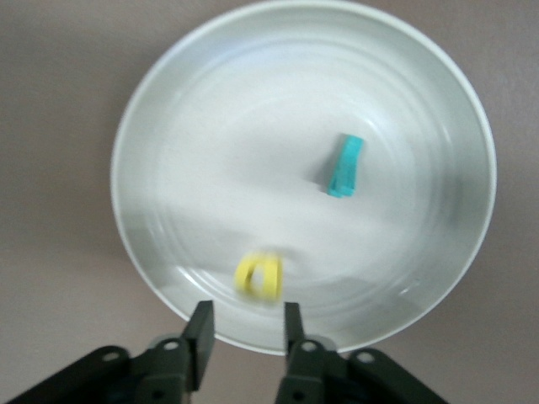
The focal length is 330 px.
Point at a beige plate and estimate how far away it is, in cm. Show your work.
Position in the image: (210, 127)
Opposite edges: (110, 177), (495, 177)
Apparent span = 495 − 110 = 385 px
True span ≈ 19.3 cm
Depth = focal length × true span ÷ apparent span = 330 × 19.3 ÷ 385 = 16.5 cm
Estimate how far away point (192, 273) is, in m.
0.205
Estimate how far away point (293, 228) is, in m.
0.198
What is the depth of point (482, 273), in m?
0.208
